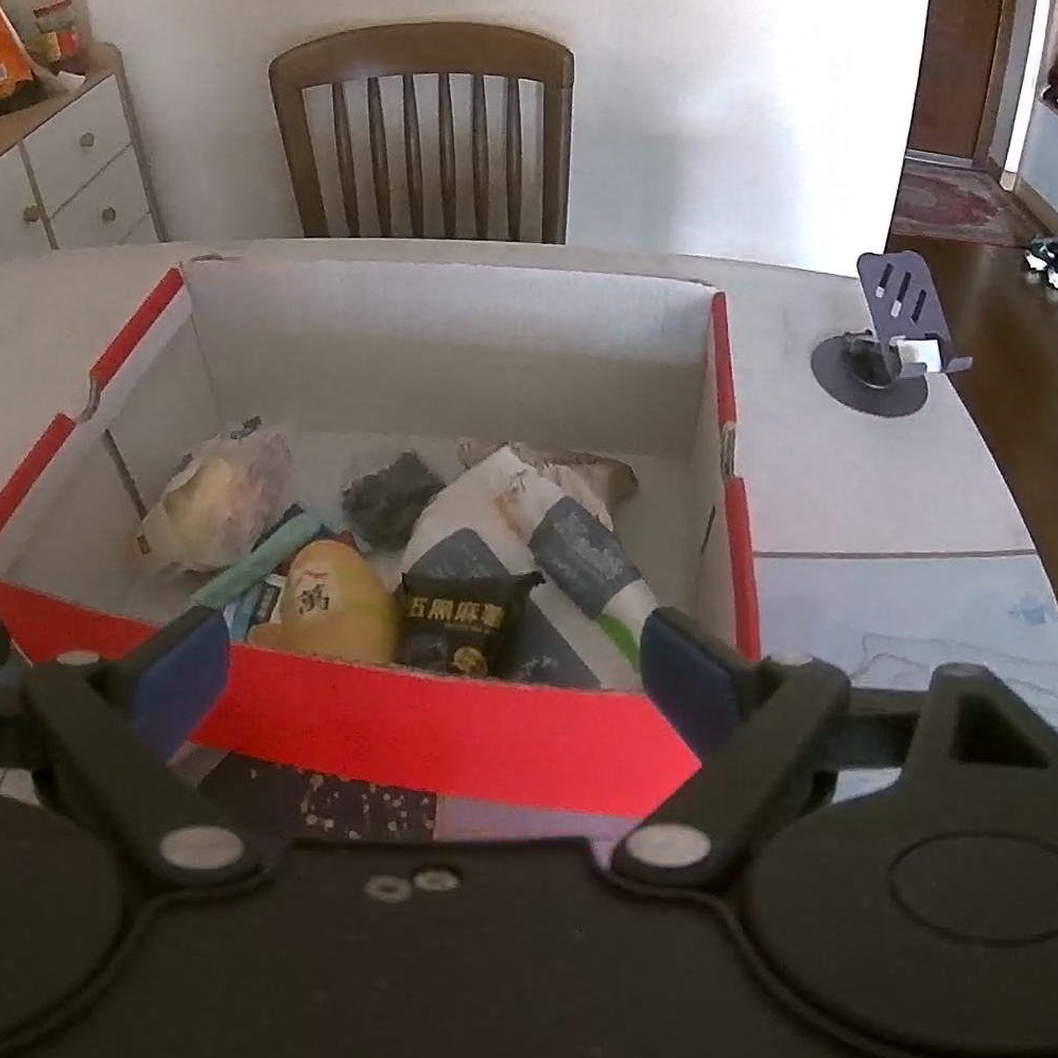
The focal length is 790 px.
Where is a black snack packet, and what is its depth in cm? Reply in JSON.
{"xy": [462, 624], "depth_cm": 27.3}
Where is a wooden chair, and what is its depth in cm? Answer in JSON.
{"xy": [425, 136], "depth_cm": 117.8}
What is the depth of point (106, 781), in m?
0.06
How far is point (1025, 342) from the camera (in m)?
1.68
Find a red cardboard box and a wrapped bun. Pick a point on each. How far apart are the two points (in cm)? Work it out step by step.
Red cardboard box: pixel (456, 720), depth ≈ 23.0 cm
Wrapped bun: pixel (223, 507), depth ≈ 35.2 cm
Difference across the image ≈ 11.7 cm
Depth difference = 35.2 - 23.0 = 12.2 cm
Distance = √(difference across the image² + depth difference²) = √(11.7² + 12.2²) = 16.9 cm
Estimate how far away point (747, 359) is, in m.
0.48
